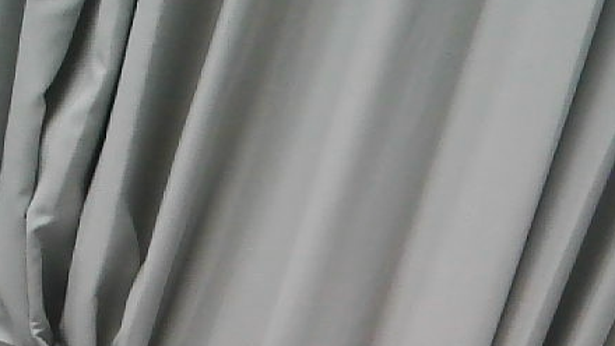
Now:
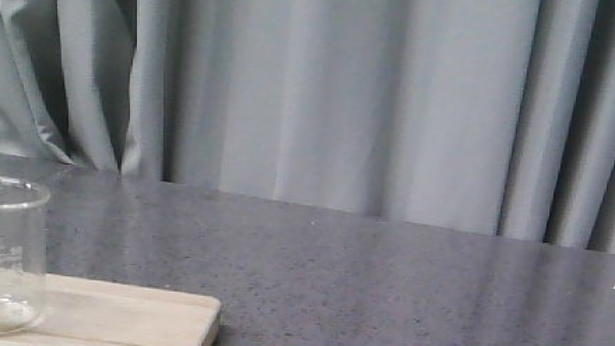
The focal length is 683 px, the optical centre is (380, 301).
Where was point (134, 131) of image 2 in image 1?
[121, 342]
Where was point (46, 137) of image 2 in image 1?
[36, 332]
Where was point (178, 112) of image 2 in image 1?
[166, 327]
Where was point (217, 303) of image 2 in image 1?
out of view
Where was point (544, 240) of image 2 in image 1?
out of view
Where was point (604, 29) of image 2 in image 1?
[560, 328]
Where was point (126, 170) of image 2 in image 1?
out of view
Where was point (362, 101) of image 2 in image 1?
out of view
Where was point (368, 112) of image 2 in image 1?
out of view
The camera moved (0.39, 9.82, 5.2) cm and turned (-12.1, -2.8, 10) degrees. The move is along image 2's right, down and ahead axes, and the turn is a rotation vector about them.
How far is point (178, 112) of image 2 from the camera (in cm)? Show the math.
In image 1: (166, 327)
Lens distortion: small
With the camera's turn undone = (166, 327) rotated by (12.1, 2.8, -10) degrees = (196, 217)
Parallax in y = 217 − 112 = 105 px
Pixels from centre = 217 − 301 = -84 px
Depth = (focal length × move down − pixels from centre × move ahead) / parallax = (683 × 9.82 − (-84) × 5.2) / 105 = (6707.06 − (-436.8)) / 105 = 7143.86 / 105 = 68.0 cm
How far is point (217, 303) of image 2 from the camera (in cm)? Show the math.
In image 1: out of view, so can't triangulate
Depth by eye ≈ 37.7 cm
